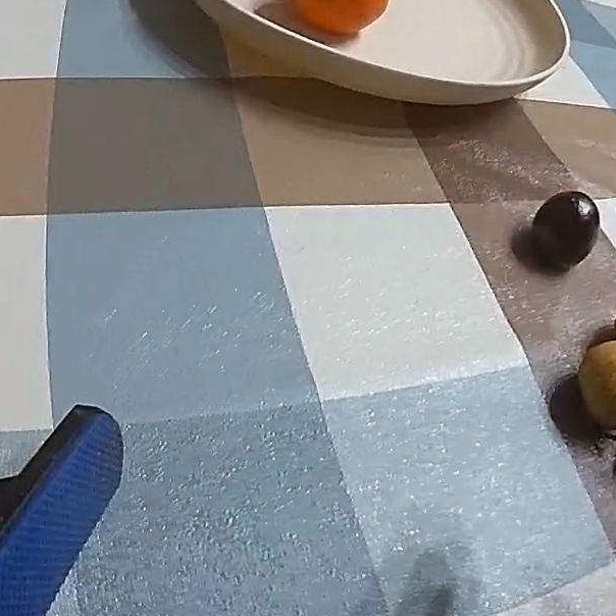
A gripper closing on the dark round fruit at (x=564, y=228) needs an opening of about 0.026 m.
Depth-wise, of the dark round fruit at (x=564, y=228) and the cream plate at (x=468, y=31), the nearer is the dark round fruit.
